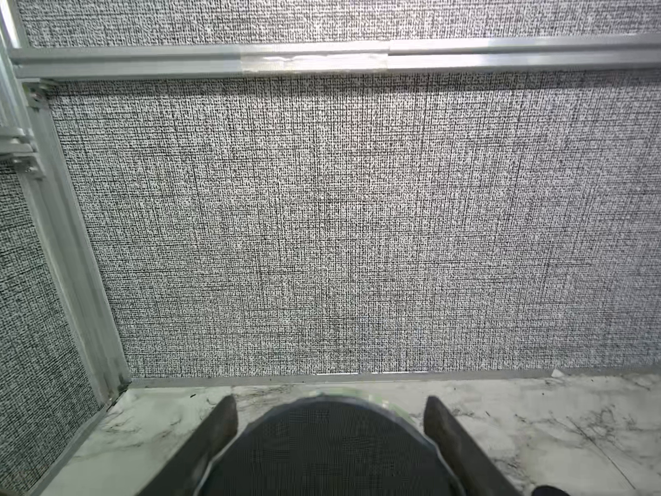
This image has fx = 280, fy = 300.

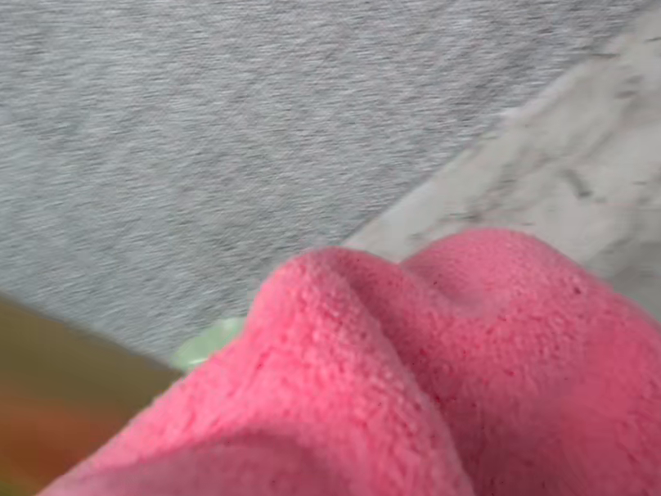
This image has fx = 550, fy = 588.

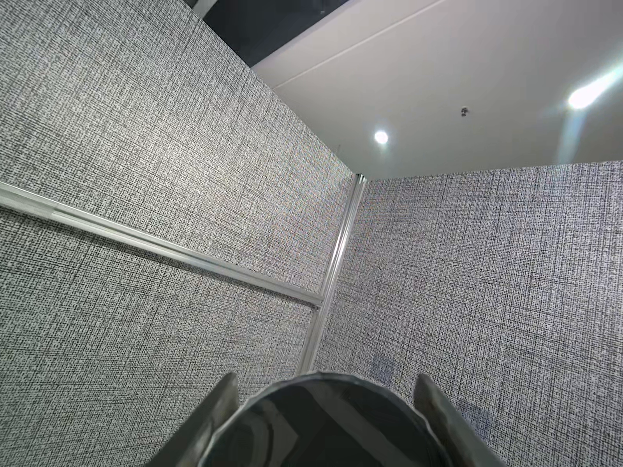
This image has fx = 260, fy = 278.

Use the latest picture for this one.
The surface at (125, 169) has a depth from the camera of 53.1 cm.
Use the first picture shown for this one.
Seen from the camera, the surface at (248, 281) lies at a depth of 47.5 cm.
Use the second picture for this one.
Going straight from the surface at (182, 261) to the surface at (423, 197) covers 34.3 cm.
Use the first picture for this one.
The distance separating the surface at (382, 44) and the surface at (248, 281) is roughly 37.8 cm.
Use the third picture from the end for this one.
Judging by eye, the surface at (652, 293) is 48.6 cm from the camera.
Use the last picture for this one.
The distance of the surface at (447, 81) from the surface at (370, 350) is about 68.8 cm.
